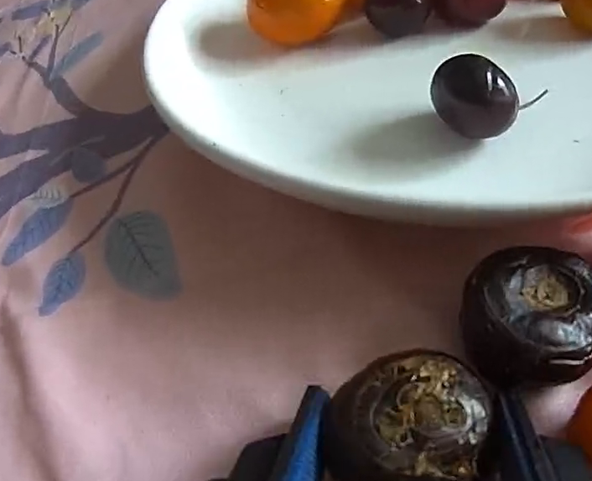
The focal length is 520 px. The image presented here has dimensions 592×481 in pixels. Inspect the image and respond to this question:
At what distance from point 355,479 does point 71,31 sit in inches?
12.85

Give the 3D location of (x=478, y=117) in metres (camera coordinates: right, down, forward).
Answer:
(0.056, -0.040, 0.153)

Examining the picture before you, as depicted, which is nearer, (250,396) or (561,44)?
(250,396)

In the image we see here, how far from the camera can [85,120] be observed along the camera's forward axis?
0.758 feet

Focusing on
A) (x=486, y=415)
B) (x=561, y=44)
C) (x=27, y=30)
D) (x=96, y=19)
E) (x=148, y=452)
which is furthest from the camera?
(x=27, y=30)

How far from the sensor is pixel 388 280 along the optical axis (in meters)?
0.148

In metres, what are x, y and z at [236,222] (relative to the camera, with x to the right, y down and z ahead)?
(-0.020, -0.006, 0.172)

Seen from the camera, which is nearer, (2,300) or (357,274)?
(357,274)

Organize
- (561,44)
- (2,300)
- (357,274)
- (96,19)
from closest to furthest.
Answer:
(357,274), (2,300), (561,44), (96,19)

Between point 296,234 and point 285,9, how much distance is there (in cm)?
10.4

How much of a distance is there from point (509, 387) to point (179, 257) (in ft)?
0.357

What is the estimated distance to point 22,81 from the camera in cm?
28.2

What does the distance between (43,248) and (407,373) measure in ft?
0.482

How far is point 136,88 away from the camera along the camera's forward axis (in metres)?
0.236

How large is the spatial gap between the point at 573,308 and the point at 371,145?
91mm

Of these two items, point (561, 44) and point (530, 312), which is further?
point (561, 44)

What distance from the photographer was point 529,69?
19.3 centimetres

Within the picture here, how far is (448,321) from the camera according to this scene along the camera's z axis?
0.136 m

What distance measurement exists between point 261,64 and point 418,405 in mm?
166

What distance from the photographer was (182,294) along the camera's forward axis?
158 millimetres

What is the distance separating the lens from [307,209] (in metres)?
0.170

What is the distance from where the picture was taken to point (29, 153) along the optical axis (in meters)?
0.228

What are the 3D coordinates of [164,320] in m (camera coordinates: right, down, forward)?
(-0.041, 0.024, 0.154)
